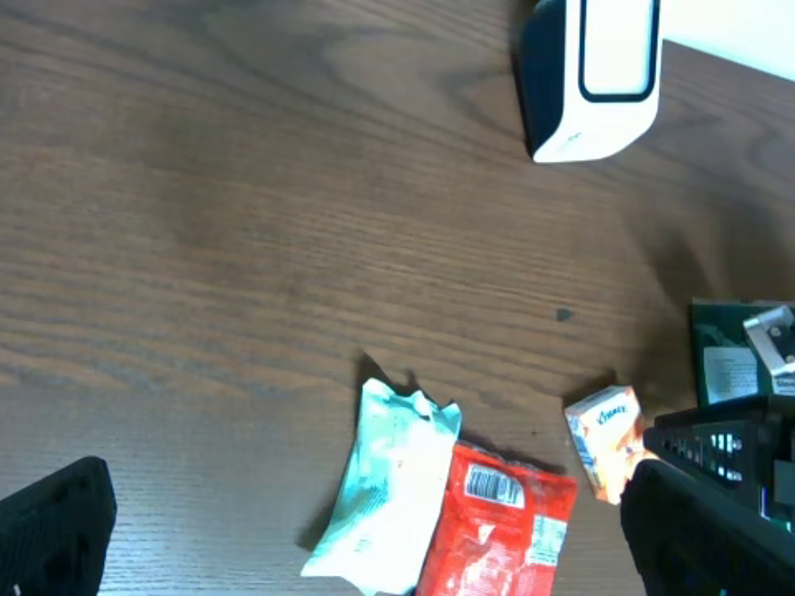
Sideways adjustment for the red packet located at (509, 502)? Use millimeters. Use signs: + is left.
-99
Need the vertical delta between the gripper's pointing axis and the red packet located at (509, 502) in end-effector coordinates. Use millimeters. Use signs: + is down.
+213
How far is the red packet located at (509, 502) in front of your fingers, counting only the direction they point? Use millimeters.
196
